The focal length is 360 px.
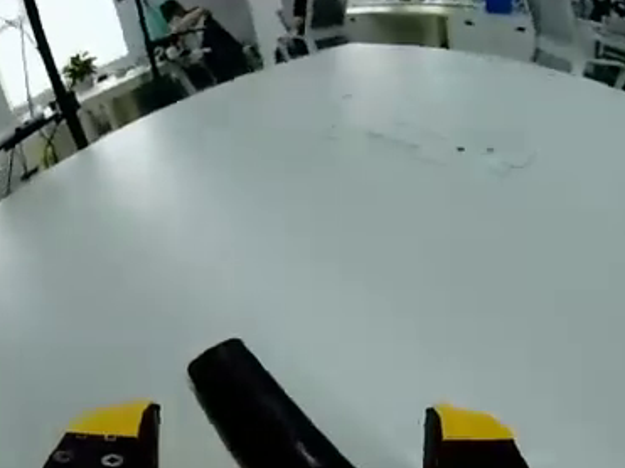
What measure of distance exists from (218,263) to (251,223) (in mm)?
53

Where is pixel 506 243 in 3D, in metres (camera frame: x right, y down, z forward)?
(0.144, 0.007, 0.237)

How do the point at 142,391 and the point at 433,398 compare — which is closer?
the point at 433,398

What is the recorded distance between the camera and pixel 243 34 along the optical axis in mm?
3694

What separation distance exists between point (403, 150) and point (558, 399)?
294 mm

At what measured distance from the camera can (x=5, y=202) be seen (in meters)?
0.520

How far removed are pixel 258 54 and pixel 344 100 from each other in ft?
9.580

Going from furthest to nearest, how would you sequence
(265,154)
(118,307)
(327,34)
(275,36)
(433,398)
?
1. (275,36)
2. (327,34)
3. (265,154)
4. (118,307)
5. (433,398)

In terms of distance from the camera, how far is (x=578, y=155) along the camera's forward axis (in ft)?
1.048

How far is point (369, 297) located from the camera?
0.221 metres

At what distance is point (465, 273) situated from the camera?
0.728 ft

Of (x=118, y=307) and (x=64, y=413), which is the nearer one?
(x=64, y=413)

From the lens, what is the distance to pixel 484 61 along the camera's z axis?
0.704 m

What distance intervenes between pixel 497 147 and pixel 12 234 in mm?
667

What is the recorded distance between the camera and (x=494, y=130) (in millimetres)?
390

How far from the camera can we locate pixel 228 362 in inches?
7.02

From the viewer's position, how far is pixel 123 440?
0.073 meters

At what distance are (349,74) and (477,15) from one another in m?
2.092

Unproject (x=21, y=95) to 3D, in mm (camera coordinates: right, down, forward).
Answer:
(-3039, -1498, 2598)

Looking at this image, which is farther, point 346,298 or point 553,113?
point 553,113

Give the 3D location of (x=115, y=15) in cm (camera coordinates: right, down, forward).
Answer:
(-211.7, -243.2, 292.8)

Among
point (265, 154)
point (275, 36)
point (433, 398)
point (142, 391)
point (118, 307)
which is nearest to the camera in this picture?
point (433, 398)

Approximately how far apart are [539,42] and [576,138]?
172.2 cm
